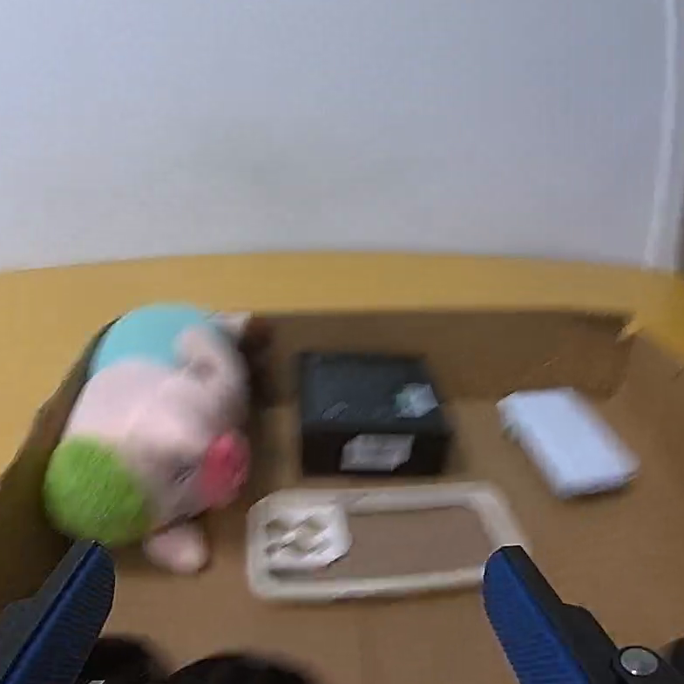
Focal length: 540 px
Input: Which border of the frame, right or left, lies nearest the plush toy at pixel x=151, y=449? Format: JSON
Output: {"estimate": "left"}
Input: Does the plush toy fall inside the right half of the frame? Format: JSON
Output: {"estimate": "no"}
